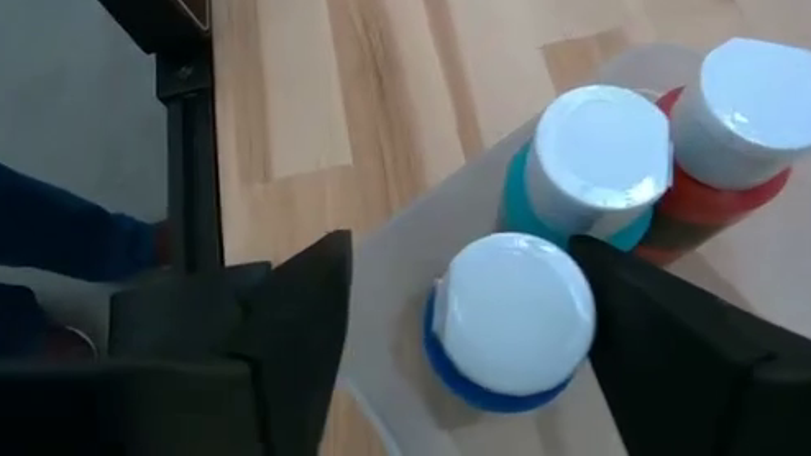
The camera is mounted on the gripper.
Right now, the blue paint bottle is 2.8 cm from the gripper tips.
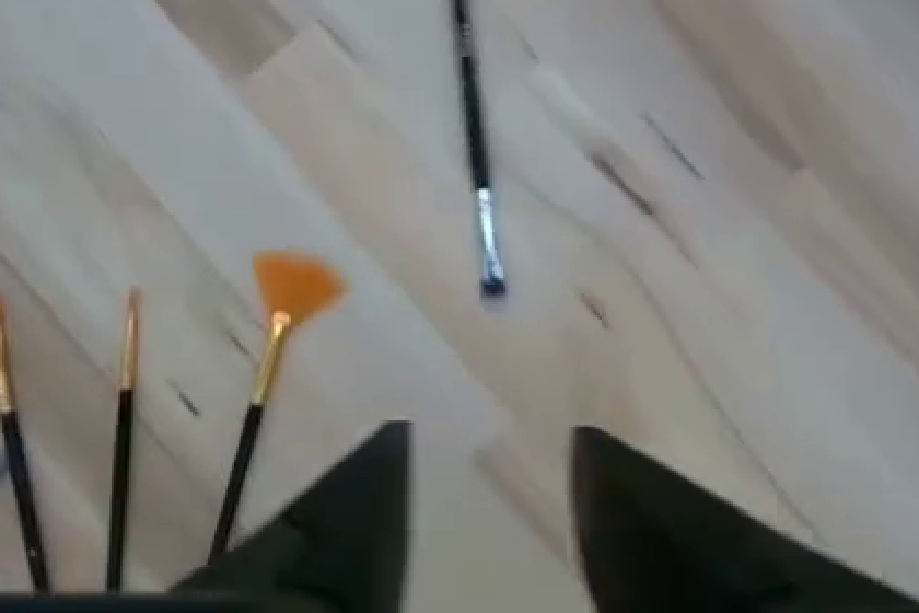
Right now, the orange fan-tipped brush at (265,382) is 15.1 cm from the gripper tips.
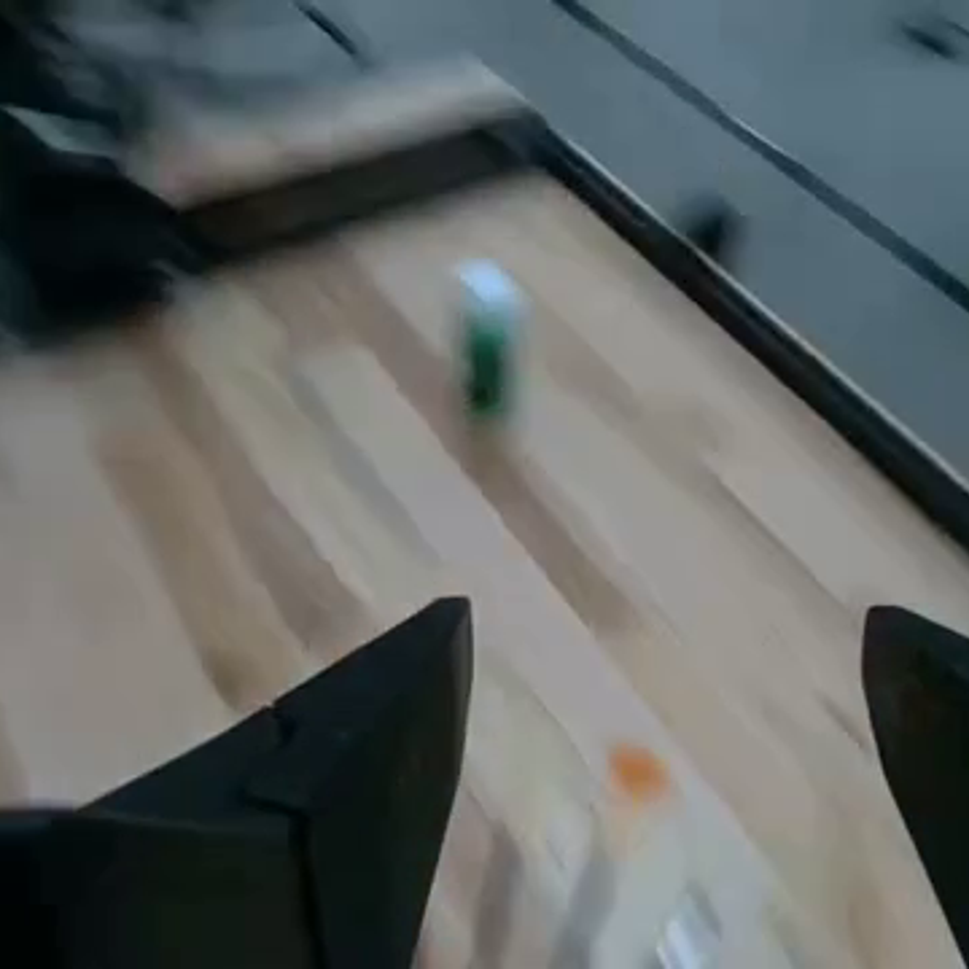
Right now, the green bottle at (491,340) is 41.1 cm from the gripper tips.
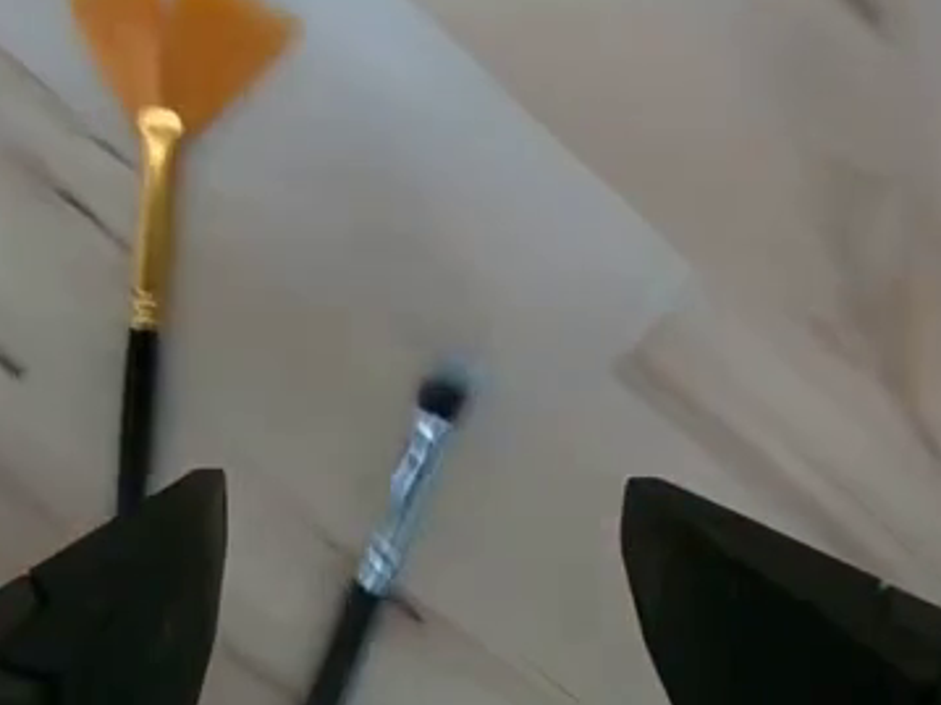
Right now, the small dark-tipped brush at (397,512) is 3.3 cm from the gripper tips.
